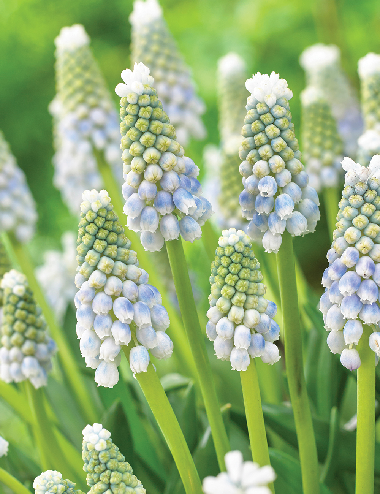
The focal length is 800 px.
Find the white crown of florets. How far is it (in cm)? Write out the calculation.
Position in the image: (268, 88)
Opposite edges: (245, 82), (292, 94)
Apparent size = sqrt((292 - 245)^2 + (94 - 82)^2) = 49 px
Real size ≈ 1.1 cm
Distance = focal length * real size / apparent size = 800 * 1.1 / 49 = 18.0 cm
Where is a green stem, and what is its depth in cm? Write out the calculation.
Position in the image: (197, 347)
Opposite edges: (172, 240), (223, 469)
Apparent size = sqrt((223 - 172)^2 + (469 - 240)^2) = 235 px
Real size ≈ 5.7 cm
Distance = focal length * real size / apparent size = 800 * 5.7 / 235 = 19.4 cm
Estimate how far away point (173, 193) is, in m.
0.19
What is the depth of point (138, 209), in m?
0.19
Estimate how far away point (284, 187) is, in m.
0.19
